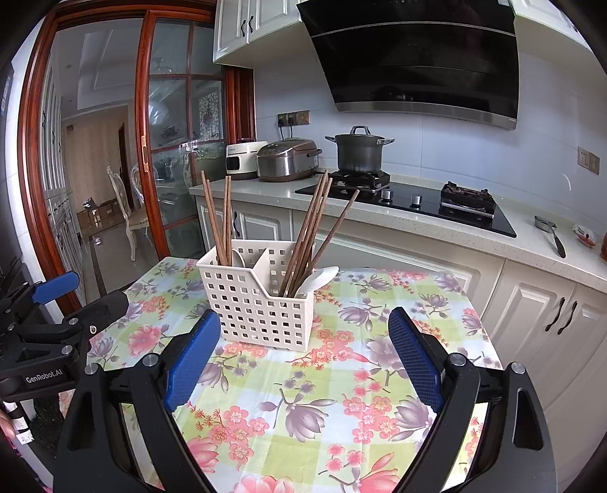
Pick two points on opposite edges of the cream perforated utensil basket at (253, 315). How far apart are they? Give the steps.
True size ≈ 17.4 cm
Edge pixels: (241, 240), (277, 347)
Size in the image = √((277 − 241)² + (347 − 240)²) = 113 px
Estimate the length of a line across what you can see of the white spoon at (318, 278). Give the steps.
True size ≈ 6.4 cm
Edge pixels: (296, 292), (337, 267)
Size in the image = √((337 − 296)² + (292 − 267)²) = 48 px
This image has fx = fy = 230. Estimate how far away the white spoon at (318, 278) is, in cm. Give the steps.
Distance = focal length × true size ÷ size in the image = 230 × 6.4 ÷ 48 = 30.7 cm
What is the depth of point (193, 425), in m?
0.21
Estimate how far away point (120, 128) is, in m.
3.47
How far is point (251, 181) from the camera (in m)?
1.27
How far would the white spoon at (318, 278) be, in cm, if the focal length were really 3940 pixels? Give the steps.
Distance = focal length × true size ÷ size in the image = 3940 × 6.4 ÷ 48 = 525.3 cm
